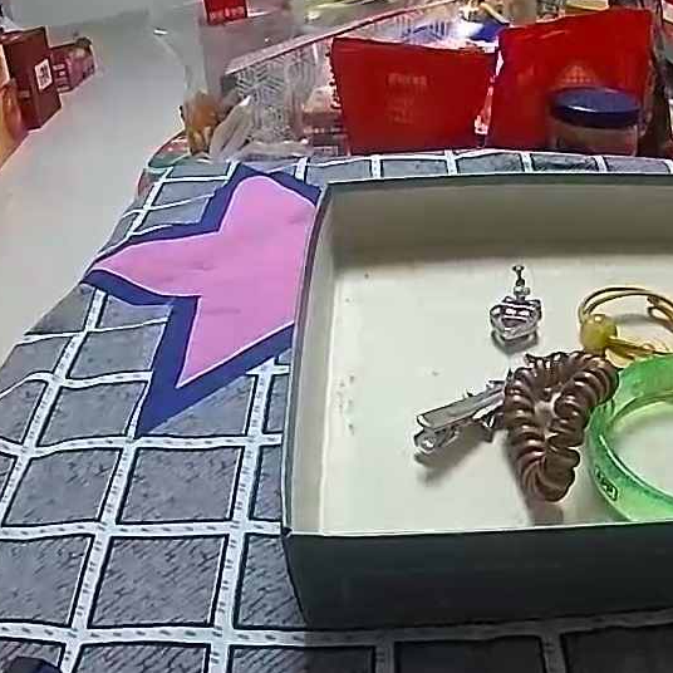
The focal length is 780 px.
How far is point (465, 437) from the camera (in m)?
0.249
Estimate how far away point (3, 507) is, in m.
0.238
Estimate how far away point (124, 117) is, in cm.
244.0
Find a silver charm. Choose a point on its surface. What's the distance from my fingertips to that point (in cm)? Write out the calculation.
Where the fingertips would meet: pixel (391, 644), depth ≈ 13.1 cm
Silver charm: pixel (443, 425), depth ≈ 23.9 cm
Ahead = object depth − fingertip depth = 23.9 − 13.1 = 10.8 cm
Right of the fingertips ≈ 1.6 cm
Down from the fingertips ≈ -4.0 cm
Total distance = √(ahead² + right² + down²) = √(10.8² + 1.6² + (-4.0)²) = 11.6 cm
